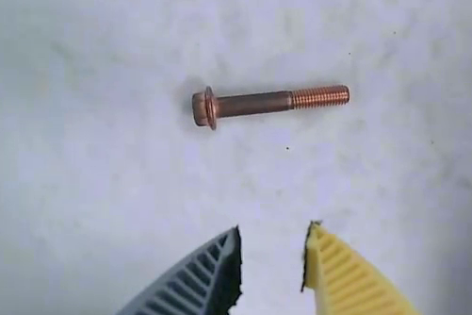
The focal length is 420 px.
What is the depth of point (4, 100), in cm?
23.1
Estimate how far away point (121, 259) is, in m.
0.25
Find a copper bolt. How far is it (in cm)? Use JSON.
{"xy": [268, 103], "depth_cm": 21.6}
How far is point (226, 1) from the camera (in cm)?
21.3
